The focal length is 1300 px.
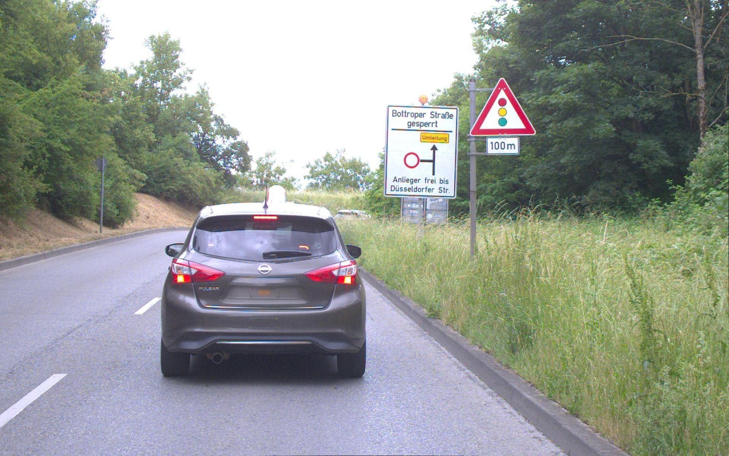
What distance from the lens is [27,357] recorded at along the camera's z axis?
41.2 ft

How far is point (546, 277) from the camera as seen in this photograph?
458 inches

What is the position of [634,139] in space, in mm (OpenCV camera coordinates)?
(7549, -2320, 36094)

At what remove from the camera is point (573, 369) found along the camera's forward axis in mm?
9345

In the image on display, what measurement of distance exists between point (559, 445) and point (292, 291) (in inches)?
121

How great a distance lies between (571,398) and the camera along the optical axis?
29.8 feet

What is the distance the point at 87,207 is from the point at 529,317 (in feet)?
128

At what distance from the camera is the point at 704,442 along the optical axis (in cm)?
640

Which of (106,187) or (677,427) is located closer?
(677,427)

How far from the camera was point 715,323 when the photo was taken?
7.11 metres

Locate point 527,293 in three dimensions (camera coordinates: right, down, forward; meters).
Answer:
(1.46, 0.62, 11.49)

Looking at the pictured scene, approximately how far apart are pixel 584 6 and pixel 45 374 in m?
29.1

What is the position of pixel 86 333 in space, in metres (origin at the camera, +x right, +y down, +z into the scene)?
(-3.20, 1.26, 15.10)

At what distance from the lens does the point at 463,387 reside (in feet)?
36.6

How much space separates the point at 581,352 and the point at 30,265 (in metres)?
19.8

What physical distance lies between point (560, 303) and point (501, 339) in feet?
3.94

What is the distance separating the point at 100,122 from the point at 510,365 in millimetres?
31141

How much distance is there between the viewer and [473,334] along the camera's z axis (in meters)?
13.8

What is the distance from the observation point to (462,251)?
58.2 feet

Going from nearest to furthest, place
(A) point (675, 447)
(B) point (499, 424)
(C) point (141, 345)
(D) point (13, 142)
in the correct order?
(A) point (675, 447)
(B) point (499, 424)
(C) point (141, 345)
(D) point (13, 142)

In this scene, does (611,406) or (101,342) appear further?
(101,342)

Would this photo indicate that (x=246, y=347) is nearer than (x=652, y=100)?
Yes

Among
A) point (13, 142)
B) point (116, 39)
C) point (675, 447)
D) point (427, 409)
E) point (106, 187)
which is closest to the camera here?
point (675, 447)
